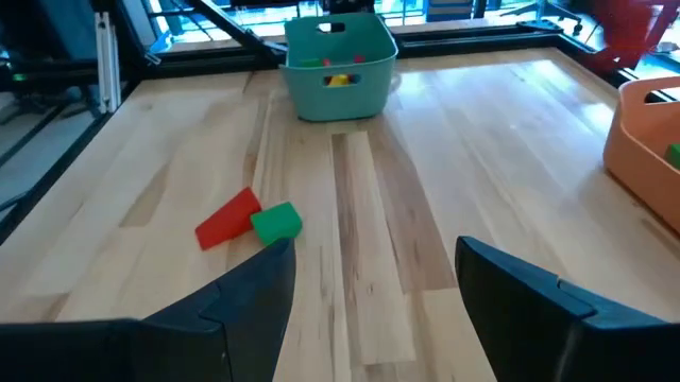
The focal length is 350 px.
The real-world width of the red block at x=227, y=224 is close to 1.2 in.
The range from the camera to the red block at x=227, y=224 is 12.2 in.
The true length of the red block at x=227, y=224, not its pixel size, is 2.6 in.
